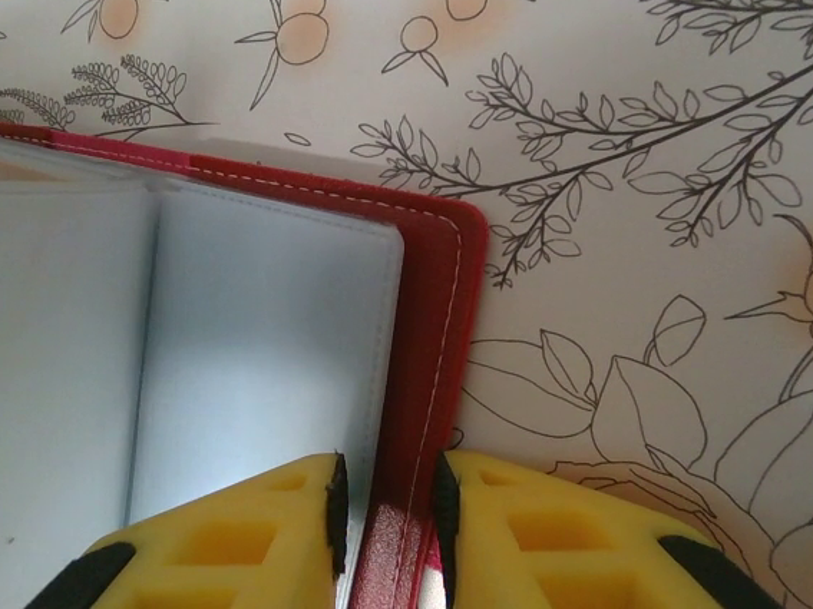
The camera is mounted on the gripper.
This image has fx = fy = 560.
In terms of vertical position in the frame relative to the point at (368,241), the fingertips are further down.
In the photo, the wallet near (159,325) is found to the left of the gripper.
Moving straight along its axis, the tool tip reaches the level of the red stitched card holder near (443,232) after 1.4 cm.
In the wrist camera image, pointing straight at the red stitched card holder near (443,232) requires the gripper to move up.
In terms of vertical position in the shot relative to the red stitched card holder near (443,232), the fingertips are further down.
